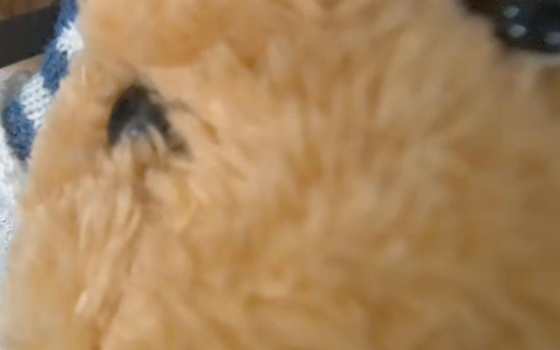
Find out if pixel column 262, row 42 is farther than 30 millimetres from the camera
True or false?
true
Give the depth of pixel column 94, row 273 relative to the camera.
59 millimetres
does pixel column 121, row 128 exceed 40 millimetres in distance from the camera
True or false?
true
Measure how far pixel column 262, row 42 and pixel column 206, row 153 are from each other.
15 millimetres
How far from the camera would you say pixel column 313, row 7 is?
66 millimetres
